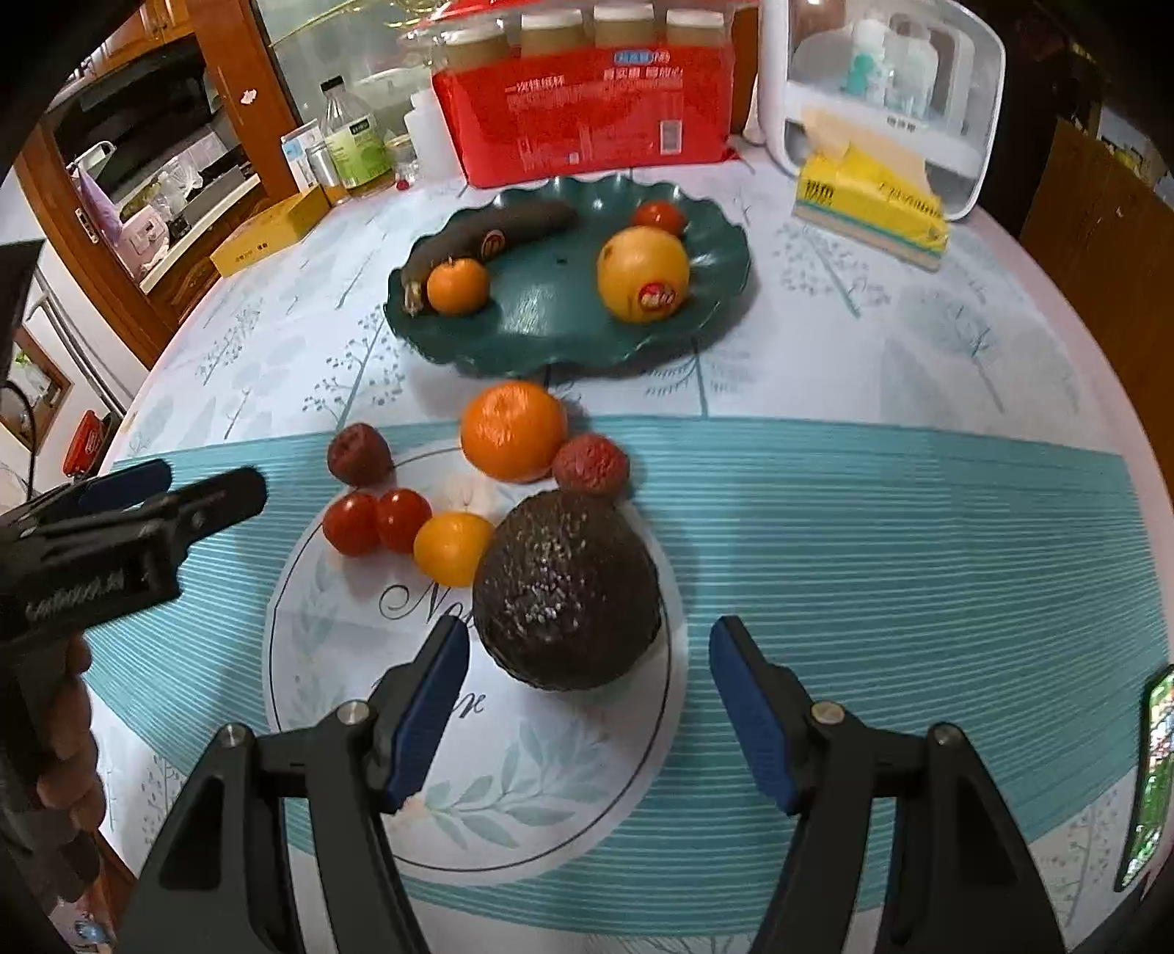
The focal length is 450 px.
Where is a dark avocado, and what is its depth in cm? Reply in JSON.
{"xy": [566, 591], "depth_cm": 12.1}
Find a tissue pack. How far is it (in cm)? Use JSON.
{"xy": [870, 202], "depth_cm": 24.0}
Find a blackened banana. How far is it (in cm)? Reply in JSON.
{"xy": [492, 239], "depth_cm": 27.2}
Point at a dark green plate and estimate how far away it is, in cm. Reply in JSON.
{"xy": [558, 309], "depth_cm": 24.9}
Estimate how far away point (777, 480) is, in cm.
18.7
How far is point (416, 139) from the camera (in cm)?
36.9
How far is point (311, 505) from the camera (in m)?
0.212
